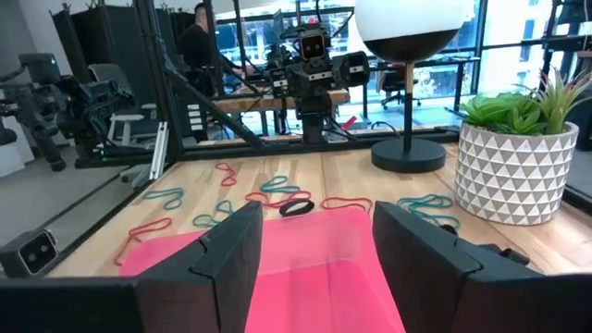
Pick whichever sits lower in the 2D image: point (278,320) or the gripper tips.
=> point (278,320)
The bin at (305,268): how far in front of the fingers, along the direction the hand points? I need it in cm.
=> 19.6
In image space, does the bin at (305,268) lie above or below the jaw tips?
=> below
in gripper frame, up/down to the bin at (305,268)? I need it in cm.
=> 18.5 down
